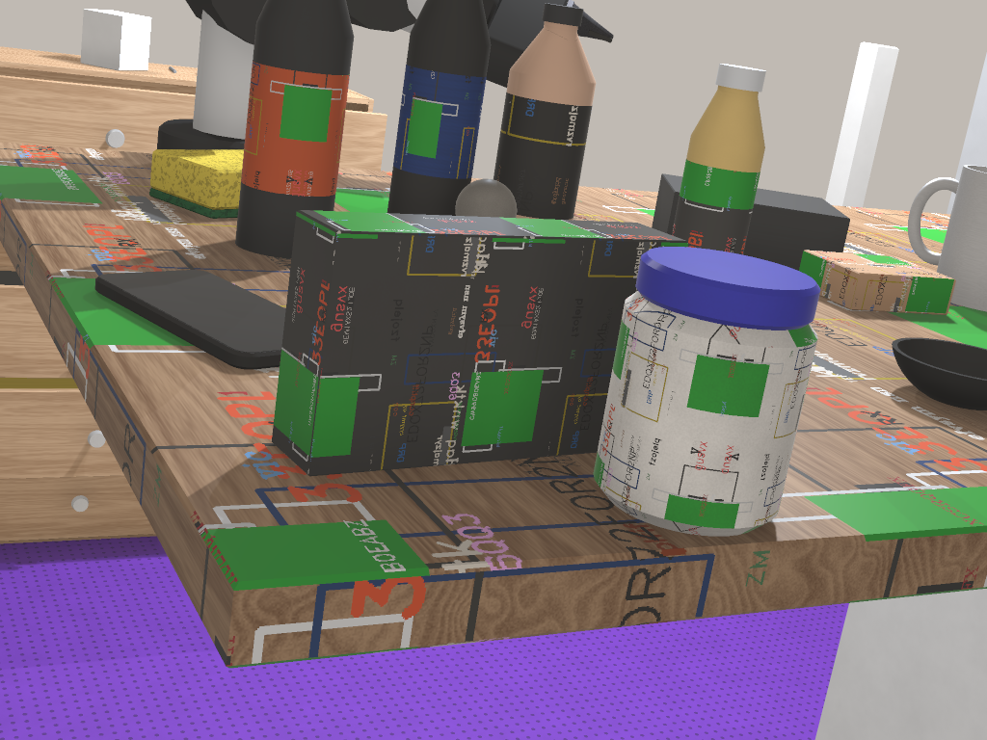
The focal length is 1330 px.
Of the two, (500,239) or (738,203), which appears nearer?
(500,239)

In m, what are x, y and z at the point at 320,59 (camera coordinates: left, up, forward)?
(0.104, 0.187, 0.796)

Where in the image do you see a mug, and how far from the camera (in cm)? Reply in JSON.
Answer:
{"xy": [960, 235], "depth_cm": 101.3}

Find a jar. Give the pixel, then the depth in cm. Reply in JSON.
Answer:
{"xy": [706, 390], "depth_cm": 47.3}

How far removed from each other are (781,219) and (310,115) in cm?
40.9

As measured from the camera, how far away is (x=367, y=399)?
0.495 metres

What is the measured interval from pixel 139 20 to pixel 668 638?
4.343 feet

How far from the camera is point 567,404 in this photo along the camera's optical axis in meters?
0.548

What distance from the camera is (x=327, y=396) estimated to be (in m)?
0.485

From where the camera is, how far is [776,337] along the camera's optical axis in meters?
0.473

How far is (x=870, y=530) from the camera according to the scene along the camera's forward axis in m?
0.527

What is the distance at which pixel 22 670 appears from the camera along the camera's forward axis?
1849mm

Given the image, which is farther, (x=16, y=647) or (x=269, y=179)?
(x=16, y=647)

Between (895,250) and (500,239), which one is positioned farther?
(895,250)

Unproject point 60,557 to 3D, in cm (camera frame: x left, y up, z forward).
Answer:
(71.5, -30.9, 218.7)

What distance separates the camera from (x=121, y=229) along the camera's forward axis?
32.90 inches

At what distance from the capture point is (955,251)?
3.338ft

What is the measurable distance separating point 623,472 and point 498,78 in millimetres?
735

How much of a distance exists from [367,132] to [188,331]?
155.5cm
